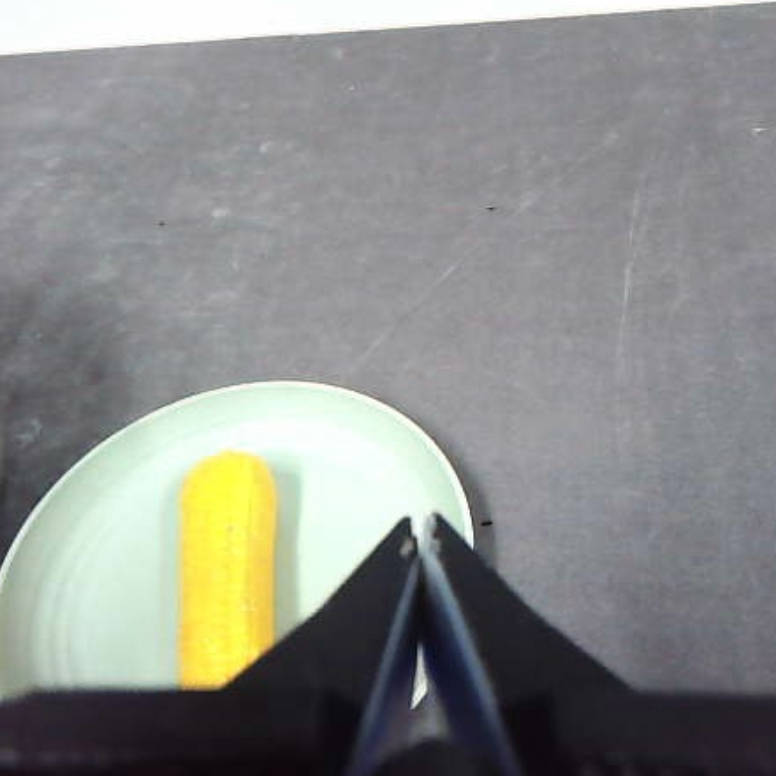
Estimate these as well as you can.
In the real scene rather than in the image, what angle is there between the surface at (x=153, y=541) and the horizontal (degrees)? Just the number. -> 2
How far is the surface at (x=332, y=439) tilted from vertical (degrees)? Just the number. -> 62
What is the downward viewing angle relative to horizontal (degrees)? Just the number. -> 47
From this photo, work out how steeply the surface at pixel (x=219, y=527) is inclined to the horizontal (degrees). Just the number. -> 4
